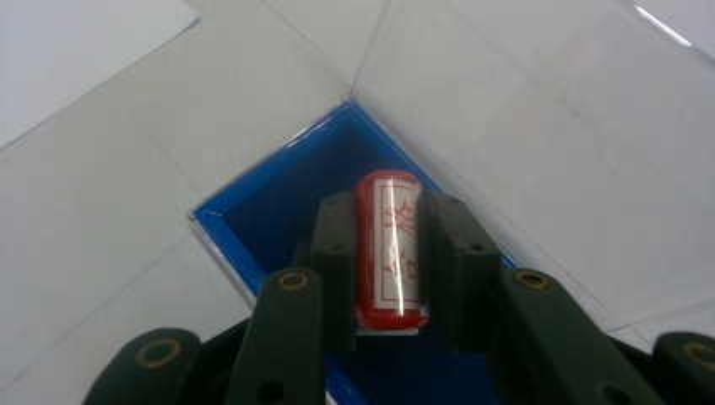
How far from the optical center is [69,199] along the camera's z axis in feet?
0.527

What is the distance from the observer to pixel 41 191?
0.529 ft

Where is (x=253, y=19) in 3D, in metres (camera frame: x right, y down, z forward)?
(-0.055, -0.098, 0.196)

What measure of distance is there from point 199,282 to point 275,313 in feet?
0.346

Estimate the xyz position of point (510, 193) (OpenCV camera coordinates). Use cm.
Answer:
(7.1, -0.4, 17.0)

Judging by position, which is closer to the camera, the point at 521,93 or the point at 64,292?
the point at 64,292

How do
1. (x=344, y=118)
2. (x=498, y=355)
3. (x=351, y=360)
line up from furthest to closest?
(x=344, y=118), (x=351, y=360), (x=498, y=355)

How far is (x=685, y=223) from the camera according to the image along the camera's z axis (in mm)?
169

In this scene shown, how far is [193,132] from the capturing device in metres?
0.173

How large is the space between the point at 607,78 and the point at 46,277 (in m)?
0.281

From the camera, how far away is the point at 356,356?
5.17 inches

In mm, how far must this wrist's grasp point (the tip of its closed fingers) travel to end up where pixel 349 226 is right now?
27

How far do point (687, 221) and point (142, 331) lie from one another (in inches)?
9.61

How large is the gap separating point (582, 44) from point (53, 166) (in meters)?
0.272

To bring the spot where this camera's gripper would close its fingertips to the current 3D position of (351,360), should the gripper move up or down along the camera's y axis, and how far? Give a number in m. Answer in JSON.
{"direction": "down", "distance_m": 0.050}

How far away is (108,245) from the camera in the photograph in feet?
0.509

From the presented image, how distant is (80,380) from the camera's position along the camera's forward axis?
0.139 m

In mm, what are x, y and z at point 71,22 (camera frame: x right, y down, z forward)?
(-149, -94, 191)

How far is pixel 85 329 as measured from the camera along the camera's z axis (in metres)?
0.145

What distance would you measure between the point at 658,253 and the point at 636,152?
1.97 inches

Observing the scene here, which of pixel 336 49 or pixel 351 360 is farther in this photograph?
pixel 336 49

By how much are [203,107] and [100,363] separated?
118 mm

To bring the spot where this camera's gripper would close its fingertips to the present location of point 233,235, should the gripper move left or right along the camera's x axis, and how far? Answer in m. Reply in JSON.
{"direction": "left", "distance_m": 0.057}

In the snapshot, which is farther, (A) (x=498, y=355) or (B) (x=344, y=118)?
(B) (x=344, y=118)

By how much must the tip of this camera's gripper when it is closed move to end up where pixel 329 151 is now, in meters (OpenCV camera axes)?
(-0.020, -0.028, 0.043)

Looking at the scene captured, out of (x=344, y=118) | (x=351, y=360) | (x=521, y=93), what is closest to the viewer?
(x=351, y=360)

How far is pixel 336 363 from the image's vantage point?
0.428 ft
